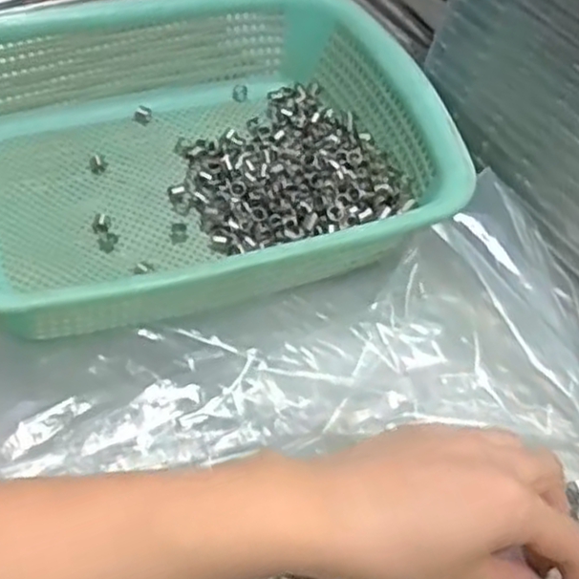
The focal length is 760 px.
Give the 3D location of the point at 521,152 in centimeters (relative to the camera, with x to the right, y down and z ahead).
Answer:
(12.7, -7.6, 42.9)

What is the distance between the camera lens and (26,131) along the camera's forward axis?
0.49 m

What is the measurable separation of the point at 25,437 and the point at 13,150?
20.7cm

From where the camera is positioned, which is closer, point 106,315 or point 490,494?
point 490,494

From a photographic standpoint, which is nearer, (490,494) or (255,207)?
(490,494)

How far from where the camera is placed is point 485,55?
0.43 metres

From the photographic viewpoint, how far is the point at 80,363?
39.6 cm

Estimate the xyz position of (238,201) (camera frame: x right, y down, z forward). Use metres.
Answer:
(-0.032, -0.056, 0.478)

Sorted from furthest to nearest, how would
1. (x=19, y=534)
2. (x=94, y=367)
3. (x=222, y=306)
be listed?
1. (x=222, y=306)
2. (x=94, y=367)
3. (x=19, y=534)

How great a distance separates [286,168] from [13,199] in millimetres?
174

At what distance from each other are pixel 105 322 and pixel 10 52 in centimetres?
18.9

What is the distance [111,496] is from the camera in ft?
0.99

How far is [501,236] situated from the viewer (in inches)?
16.33

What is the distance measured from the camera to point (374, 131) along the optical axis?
1.652 feet

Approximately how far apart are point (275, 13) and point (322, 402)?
281 mm

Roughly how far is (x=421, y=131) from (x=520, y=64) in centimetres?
7.0

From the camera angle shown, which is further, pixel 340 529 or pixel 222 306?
pixel 222 306

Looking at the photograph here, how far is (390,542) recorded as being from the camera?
299mm

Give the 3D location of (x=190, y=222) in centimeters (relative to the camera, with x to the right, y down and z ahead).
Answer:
(-6.2, -4.2, 47.2)

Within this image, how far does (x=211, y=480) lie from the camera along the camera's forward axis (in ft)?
1.01

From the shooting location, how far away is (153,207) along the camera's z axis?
0.48 meters

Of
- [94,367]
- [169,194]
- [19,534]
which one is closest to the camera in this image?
[19,534]

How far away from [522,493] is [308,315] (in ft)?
0.53
